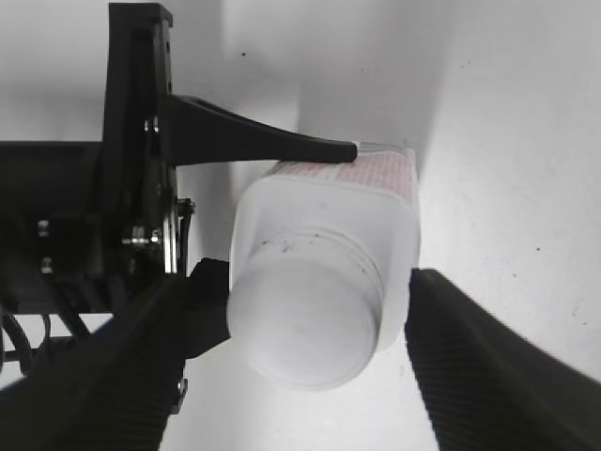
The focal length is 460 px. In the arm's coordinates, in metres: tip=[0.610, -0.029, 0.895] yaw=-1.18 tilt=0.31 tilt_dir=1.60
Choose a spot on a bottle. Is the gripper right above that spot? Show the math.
Bottle: pixel (326, 239)
Spot straight below the gripper: (298, 305)
Gap right in the image: about 0.008 m
Gap up in the image: about 0.022 m
Image right, in the arm's axes = (cos(yaw), sin(yaw)) = (cos(-1.18), sin(-1.18)) = (0.381, -0.925)
Image up, in the arm's axes = (-sin(yaw), cos(yaw)) = (0.925, 0.381)
Move = gap right * image right + gap up * image up = 0.008 * (0.381, -0.925) + 0.022 * (0.925, 0.381) = (0.023, 0.001) m
Target = tip + move = (0.610, -0.029) + (0.023, 0.001) = (0.633, -0.028) m
Length of the move = sqrt(0.023^2 + 0.001^2) = 0.023 m
Lined up (within 0.02 m)? 0.023 >= 0.02, so no
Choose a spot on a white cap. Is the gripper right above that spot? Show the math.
White cap: pixel (305, 304)
Spot straight below the gripper: (298, 305)
Gap right in the image: about 0.006 m
Gap up in the image: about 0.012 m
Image right, in the arm's axes = (cos(yaw), sin(yaw)) = (cos(-1.18), sin(-1.18)) = (0.381, -0.925)
Image up, in the arm's axes = (-sin(yaw), cos(yaw)) = (0.925, 0.381)
Move = gap right * image right + gap up * image up = 0.006 * (0.381, -0.925) + 0.012 * (0.925, 0.381) = (0.013, -0.001) m
Target = tip + move = (0.610, -0.029) + (0.013, -0.001) = (0.623, -0.030) m
Length of the move = sqrt(0.013^2 + (-0.001)^2) = 0.013 m
Lined up (within 0.02 m)? 0.013 < 0.02, so yes
